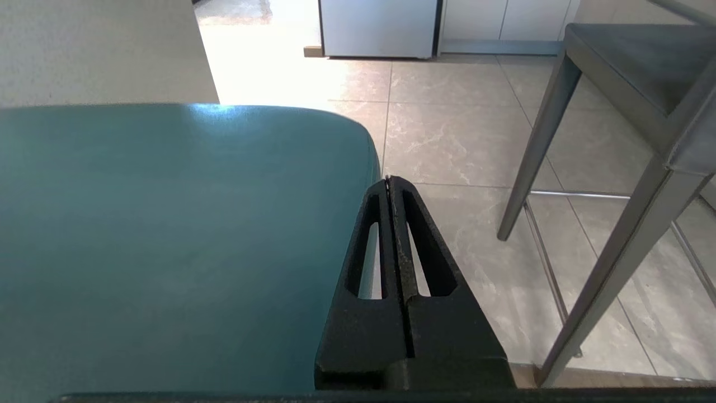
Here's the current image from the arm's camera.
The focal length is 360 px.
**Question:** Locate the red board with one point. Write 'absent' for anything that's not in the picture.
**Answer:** absent

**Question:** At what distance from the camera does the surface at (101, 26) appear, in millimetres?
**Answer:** around 652 millimeters

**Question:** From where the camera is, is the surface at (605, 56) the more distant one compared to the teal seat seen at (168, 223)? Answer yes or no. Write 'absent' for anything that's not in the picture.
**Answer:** yes

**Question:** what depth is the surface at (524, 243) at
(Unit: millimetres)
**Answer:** around 1024 millimeters

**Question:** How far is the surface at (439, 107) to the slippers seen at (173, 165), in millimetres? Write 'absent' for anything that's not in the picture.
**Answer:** absent

